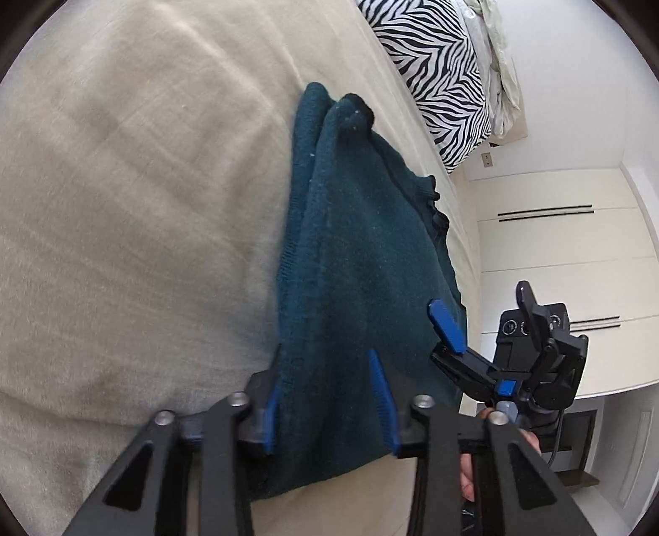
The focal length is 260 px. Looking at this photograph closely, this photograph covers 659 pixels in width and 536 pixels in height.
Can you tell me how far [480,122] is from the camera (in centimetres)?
60.4

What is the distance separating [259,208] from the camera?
100 millimetres

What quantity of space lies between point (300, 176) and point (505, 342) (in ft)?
0.87

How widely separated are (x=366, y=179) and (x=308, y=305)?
0.352 feet

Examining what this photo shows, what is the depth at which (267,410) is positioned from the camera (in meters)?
0.07

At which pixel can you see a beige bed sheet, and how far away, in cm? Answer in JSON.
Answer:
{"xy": [131, 212], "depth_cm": 5.6}

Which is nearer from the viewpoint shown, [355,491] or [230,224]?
[230,224]

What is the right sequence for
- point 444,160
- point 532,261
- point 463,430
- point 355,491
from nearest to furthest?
1. point 463,430
2. point 355,491
3. point 444,160
4. point 532,261

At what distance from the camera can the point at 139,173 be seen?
57 mm

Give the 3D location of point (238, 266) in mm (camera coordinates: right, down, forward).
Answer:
(-33, -1, 89)

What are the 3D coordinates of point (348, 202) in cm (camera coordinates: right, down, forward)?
(1.1, -3.7, 14.2)

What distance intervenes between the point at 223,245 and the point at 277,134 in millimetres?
64

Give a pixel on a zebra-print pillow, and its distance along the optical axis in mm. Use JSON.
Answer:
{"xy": [434, 77], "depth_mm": 472}

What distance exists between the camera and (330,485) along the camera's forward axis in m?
0.12

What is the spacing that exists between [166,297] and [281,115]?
0.10 m

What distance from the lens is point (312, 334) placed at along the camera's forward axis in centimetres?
10.6

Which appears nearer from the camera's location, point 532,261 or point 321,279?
point 321,279

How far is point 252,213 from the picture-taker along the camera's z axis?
0.317 ft

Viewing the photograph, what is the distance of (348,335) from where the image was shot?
126 millimetres

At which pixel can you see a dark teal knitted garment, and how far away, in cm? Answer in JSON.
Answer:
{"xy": [363, 262], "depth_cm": 14.6}
